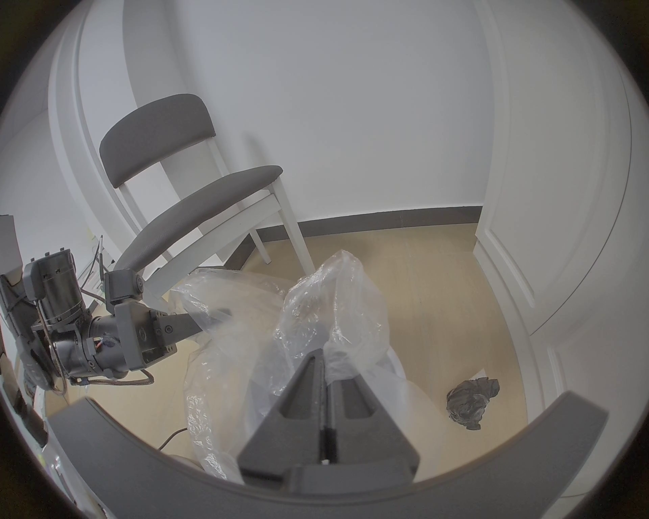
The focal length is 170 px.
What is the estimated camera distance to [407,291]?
0.534 metres

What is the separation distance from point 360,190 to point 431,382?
71.1cm

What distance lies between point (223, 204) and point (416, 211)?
74.4 cm

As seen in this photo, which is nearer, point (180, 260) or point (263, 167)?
point (180, 260)

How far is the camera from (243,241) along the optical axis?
0.886 meters

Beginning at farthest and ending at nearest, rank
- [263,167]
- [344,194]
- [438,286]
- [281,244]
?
[281,244], [344,194], [438,286], [263,167]

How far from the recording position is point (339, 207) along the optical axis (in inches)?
30.77

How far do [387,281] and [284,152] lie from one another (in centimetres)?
64.4

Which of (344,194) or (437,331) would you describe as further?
(344,194)

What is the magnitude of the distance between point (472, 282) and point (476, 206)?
1.299 ft

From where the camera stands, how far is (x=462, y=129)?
17.41 inches

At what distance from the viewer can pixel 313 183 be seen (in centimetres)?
72.4

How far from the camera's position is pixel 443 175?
22.92 inches

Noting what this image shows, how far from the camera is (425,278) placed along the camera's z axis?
54.7cm

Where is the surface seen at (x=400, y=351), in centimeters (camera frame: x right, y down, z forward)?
(19.8, 23.9, 40.7)

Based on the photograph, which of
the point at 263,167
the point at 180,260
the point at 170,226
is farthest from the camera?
the point at 263,167

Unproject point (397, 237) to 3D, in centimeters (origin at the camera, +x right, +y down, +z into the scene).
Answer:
(32.1, -10.0, 74.1)

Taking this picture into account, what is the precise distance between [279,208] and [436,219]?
0.709 metres

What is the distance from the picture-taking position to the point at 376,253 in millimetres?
698

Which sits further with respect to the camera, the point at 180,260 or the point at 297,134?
the point at 297,134

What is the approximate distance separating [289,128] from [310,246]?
0.527m

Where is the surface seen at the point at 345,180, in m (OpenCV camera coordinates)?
(0.086, -0.332, 0.689)

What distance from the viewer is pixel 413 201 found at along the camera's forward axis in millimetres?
689
